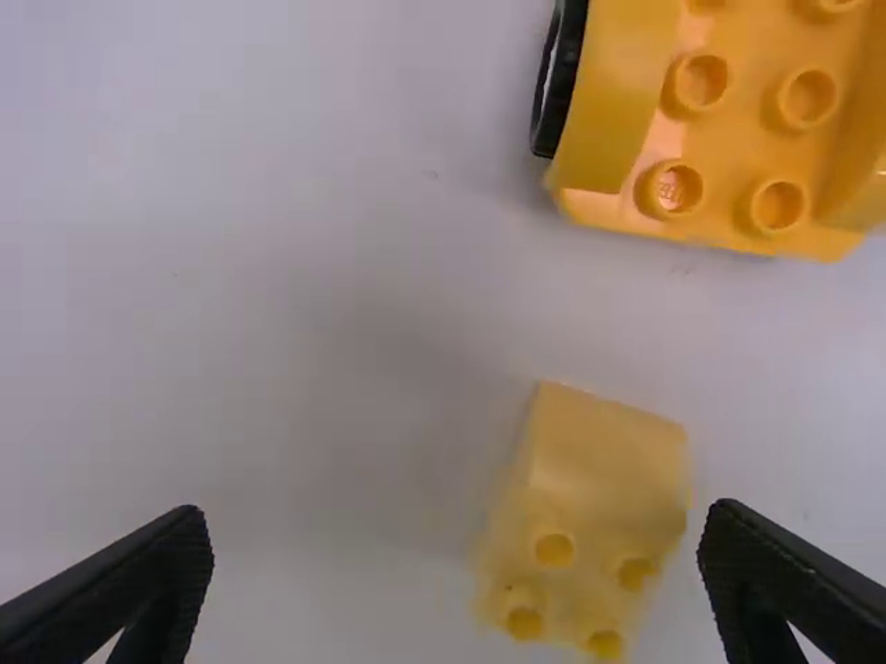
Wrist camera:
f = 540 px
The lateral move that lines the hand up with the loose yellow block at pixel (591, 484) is 1.0 inches right.
